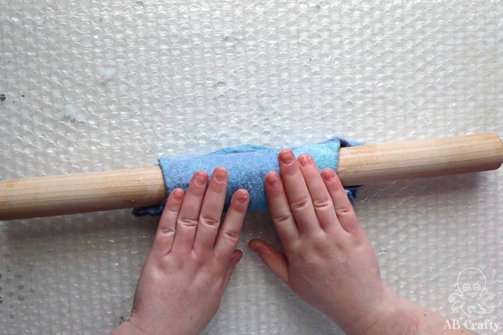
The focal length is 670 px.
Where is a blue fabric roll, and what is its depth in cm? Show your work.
Pixel: (243, 169)
Edge pixels: (132, 211), (360, 143)
Size in pixels = sqrt((360 - 132)^2 + (211 - 143)^2) = 238 px
Physical size ≈ 21.5 cm
Depth = focal length * physical size / size in pixels = 670 * 21.5 / 238 = 60.5 cm
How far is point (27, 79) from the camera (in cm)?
64.2
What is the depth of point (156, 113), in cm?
64.6
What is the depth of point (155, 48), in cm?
64.5
